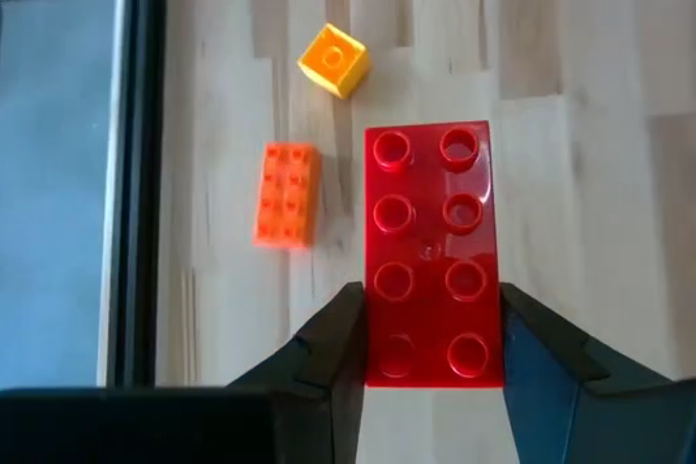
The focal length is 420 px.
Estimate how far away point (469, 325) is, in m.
0.09
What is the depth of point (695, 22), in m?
0.25
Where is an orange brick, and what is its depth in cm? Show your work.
Pixel: (283, 230)
Opposite edges: (282, 247), (293, 143)
Size in the image = √((293 - 282)² + (247 - 143)²) = 105 px
Physical size ≈ 6.4 cm
Depth = focal length · physical size / size in the image = 420 · 6.4 / 105 = 25.6 cm
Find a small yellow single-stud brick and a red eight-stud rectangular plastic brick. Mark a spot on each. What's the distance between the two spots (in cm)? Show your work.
Small yellow single-stud brick: at (333, 61), depth ≈ 26.4 cm
Red eight-stud rectangular plastic brick: at (432, 235), depth ≈ 9.8 cm
Offset across the image ≈ 11.7 cm
Depth offset = 26.4 - 9.8 = 16.6 cm
Distance = √(offset across the image² + depth offset²) = √(11.7² + 16.6²) = 20.3 cm
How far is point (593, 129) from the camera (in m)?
0.25
